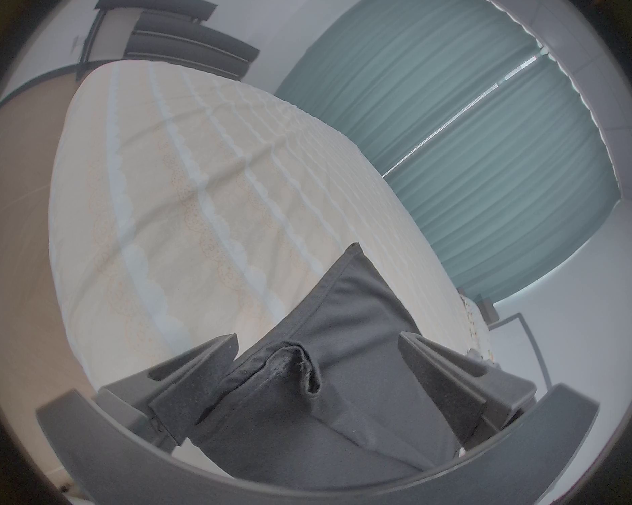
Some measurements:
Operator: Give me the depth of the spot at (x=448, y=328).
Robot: It's roughly 48.3 centimeters from the lens.
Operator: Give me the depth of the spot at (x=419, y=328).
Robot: It's roughly 31.8 centimeters from the lens.
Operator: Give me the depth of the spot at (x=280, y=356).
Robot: It's roughly 12.0 centimeters from the lens.
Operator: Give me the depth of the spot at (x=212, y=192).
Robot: It's roughly 15.5 centimeters from the lens.
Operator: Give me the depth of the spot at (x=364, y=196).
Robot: It's roughly 50.1 centimeters from the lens.
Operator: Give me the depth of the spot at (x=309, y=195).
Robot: It's roughly 27.9 centimeters from the lens.
